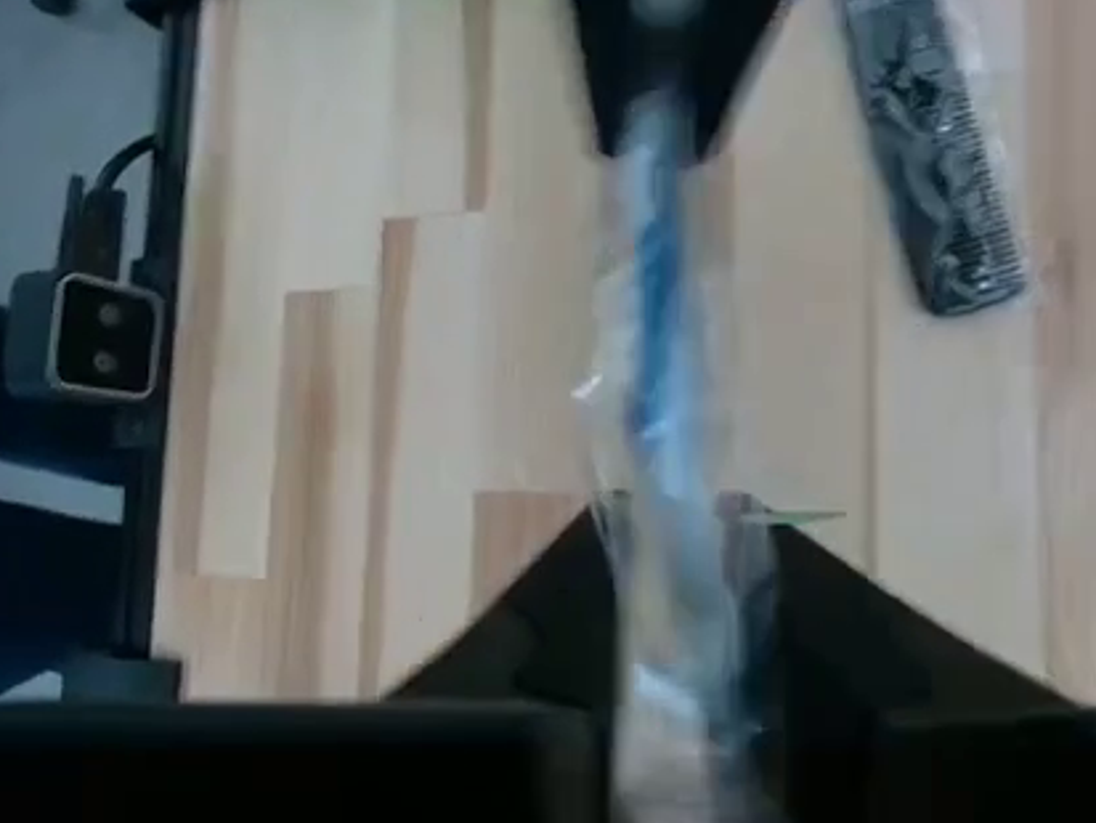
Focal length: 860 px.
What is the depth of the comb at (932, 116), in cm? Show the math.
Physical size ≈ 3.0 cm
Edge pixels: (871, 136), (972, 104)
Apparent size = √((972 - 871)² + (136 - 104)²) = 106 px
Depth = focal length · physical size / apparent size = 860 · 3.0 / 106 = 24.3 cm
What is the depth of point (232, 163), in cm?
35.4
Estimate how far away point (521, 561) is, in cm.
29.1
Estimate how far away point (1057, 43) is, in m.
0.253
